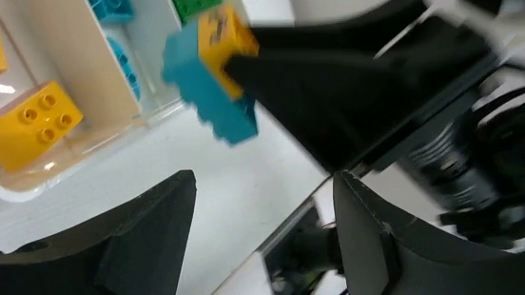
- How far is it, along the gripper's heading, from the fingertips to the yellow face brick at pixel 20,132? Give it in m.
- About 0.065 m.
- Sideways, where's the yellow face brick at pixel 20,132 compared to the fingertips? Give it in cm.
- Left 15.7 cm.
